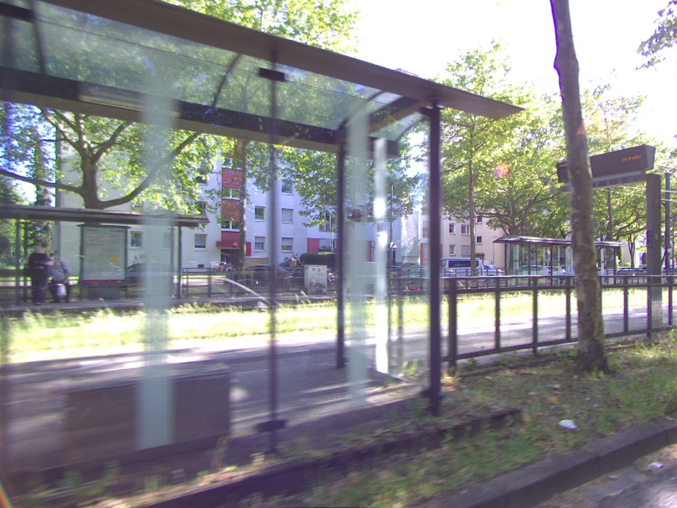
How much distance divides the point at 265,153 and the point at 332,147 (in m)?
2.36

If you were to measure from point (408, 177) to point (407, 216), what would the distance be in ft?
79.4

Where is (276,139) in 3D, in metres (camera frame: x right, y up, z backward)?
(-0.39, 0.69, -2.61)

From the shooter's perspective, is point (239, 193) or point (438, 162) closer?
point (438, 162)

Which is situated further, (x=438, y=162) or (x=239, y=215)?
(x=239, y=215)

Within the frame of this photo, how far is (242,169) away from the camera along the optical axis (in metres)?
14.5

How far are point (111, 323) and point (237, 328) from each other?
2.28m

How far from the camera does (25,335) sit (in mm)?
6821

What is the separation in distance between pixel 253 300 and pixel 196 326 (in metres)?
4.11

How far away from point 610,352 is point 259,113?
17.6ft

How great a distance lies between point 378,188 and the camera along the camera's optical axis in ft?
12.7

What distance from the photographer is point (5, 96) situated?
6.20 ft

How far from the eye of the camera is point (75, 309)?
32.2 ft

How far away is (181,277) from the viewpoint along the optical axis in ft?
44.3

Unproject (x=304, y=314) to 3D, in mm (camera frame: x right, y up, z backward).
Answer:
(-797, -1327, -9503)

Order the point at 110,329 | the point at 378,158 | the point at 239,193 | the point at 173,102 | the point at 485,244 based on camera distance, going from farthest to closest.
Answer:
the point at 485,244 > the point at 239,193 > the point at 110,329 > the point at 378,158 > the point at 173,102

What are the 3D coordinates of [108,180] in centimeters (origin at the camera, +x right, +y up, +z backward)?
(-1780, 542, -3188)

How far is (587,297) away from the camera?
15.7ft

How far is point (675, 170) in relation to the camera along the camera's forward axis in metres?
31.9

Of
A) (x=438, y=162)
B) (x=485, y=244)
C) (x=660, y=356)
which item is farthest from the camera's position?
(x=485, y=244)

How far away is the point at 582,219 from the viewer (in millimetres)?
4786

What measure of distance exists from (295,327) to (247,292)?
577cm
